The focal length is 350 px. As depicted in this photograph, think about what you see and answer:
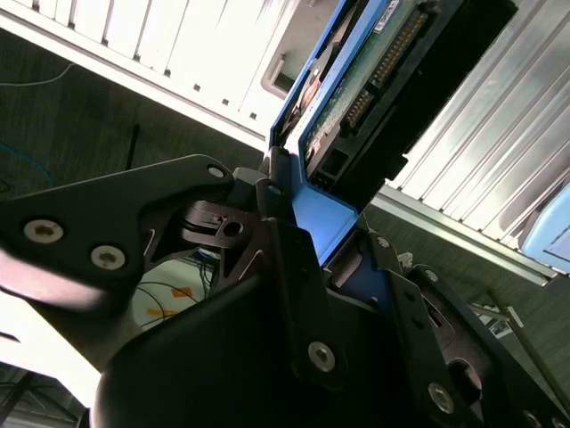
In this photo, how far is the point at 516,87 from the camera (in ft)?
1.468

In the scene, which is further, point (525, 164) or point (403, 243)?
point (403, 243)

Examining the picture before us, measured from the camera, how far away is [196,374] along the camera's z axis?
0.059 m

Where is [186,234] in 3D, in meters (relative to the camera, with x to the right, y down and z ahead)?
(-0.031, 0.007, 0.110)

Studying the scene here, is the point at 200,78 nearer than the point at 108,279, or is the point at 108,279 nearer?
the point at 108,279

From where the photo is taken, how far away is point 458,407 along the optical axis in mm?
72

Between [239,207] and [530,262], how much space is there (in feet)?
2.114

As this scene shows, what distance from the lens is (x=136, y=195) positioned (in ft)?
0.280

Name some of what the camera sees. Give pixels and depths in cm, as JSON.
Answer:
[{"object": "disk", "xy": [365, 79], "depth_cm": 11.8}]

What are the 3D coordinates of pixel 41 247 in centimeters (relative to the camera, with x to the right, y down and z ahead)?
(-4.4, 0.6, 6.3)

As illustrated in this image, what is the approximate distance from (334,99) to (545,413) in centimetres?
12.1

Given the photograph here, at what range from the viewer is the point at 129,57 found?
435mm

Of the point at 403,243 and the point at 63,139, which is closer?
the point at 63,139

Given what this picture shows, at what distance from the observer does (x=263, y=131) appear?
482 millimetres

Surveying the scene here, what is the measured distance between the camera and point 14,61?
3.968ft

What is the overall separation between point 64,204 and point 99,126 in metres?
1.444

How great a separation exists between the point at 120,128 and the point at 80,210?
1412mm

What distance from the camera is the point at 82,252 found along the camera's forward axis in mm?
66
